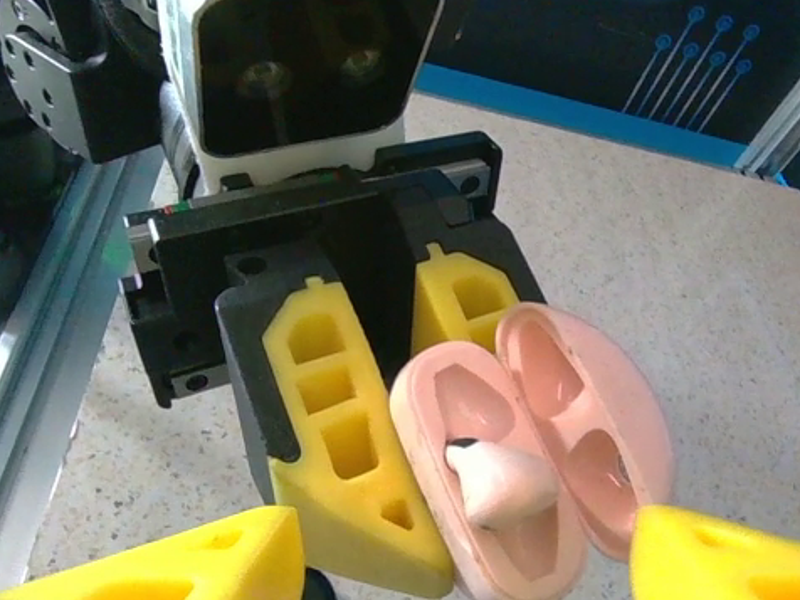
To sit at the horizontal centre of the frame, the pink charging case at pixel (x=560, y=395) should move left.
Measured along the camera's axes, the move that sends the earbud at pixel (x=508, y=484) to where the pink charging case at pixel (x=560, y=395) is comes to 1.1cm right, 1.2cm up and 1.7cm forward.
